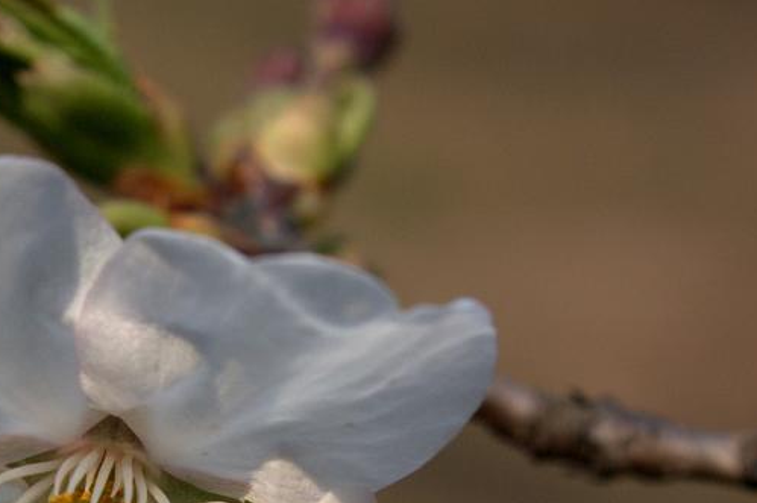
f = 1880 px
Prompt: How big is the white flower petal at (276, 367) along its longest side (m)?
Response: 0.015 metres

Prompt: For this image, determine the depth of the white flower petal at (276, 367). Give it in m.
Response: 0.073 metres

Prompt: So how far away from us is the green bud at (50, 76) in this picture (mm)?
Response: 93 millimetres

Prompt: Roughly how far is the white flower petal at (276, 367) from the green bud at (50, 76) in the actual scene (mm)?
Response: 27 millimetres

